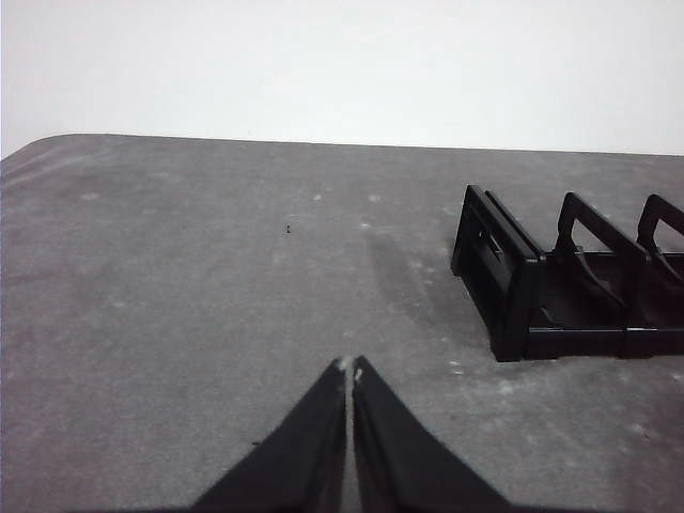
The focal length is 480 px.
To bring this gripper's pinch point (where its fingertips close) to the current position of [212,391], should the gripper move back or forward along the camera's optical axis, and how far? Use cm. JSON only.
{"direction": "forward", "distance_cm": 16.2}

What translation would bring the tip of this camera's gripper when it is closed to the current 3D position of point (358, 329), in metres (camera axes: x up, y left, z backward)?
(-0.022, -0.005, -0.219)

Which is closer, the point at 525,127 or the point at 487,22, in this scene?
the point at 487,22

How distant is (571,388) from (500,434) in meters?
0.066

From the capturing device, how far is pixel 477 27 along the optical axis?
648 millimetres

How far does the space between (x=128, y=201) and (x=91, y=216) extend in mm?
43

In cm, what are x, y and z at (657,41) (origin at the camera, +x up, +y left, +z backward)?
(29.9, -42.4, -67.0)

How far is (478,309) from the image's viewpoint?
372mm

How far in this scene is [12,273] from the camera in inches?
14.90

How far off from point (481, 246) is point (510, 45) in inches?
16.82

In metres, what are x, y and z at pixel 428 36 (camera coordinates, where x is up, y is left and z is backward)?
(0.295, -0.104, -0.651)

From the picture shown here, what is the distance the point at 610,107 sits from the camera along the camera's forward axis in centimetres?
71.4

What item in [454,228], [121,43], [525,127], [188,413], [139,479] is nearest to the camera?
[139,479]

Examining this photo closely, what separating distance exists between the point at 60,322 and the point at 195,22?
45.6 centimetres

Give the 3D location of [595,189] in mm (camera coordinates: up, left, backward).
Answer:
(85, -307, -610)

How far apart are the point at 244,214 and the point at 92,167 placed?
0.227m

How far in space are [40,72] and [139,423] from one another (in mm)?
592

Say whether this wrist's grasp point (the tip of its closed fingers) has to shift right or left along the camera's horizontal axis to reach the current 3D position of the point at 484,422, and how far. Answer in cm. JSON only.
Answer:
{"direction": "right", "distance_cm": 7.5}

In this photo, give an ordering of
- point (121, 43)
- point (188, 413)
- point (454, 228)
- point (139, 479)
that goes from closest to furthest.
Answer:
point (139, 479)
point (188, 413)
point (454, 228)
point (121, 43)

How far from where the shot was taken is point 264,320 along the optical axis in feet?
1.133

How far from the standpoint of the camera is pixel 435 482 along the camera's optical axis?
0.234ft

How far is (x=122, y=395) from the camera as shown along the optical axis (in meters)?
0.278

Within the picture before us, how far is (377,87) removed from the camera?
68.0 cm

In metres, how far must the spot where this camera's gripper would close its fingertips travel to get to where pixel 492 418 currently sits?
0.186

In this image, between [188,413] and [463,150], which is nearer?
[188,413]

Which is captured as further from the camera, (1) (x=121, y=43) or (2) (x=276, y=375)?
(1) (x=121, y=43)

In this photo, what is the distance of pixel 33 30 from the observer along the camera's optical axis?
621mm
